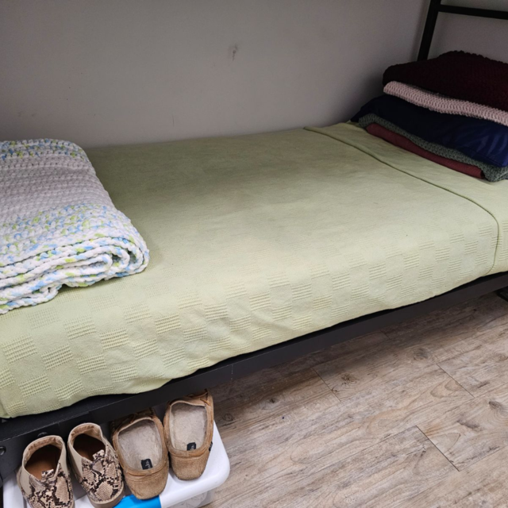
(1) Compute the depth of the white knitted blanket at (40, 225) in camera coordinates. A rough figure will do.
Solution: Somewhere near 1.0 m.
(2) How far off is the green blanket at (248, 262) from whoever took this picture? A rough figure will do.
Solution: 1.1 m.
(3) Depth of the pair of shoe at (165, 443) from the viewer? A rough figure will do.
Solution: Depth: 1.1 m.
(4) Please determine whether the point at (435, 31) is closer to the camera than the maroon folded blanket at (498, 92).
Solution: Nope
